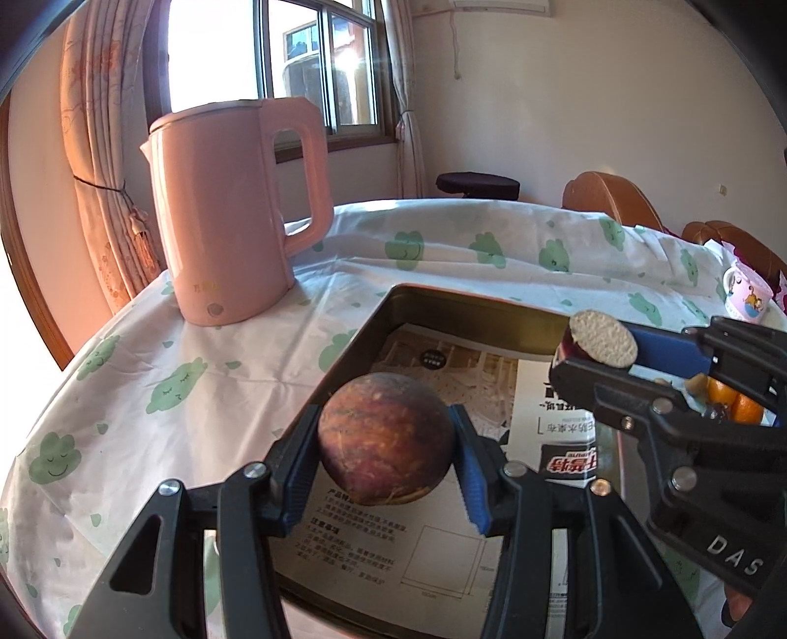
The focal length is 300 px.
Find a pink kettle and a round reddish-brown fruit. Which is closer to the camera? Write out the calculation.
Pink kettle: at (227, 247), depth ≈ 24.0 cm
Round reddish-brown fruit: at (386, 435), depth ≈ 8.3 cm
Depths: 8.3 < 24.0
Answer: round reddish-brown fruit
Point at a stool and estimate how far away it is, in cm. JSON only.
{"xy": [476, 185], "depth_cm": 170.4}
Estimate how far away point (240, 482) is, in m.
0.07
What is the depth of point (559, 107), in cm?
147.5
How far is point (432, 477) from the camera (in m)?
0.08
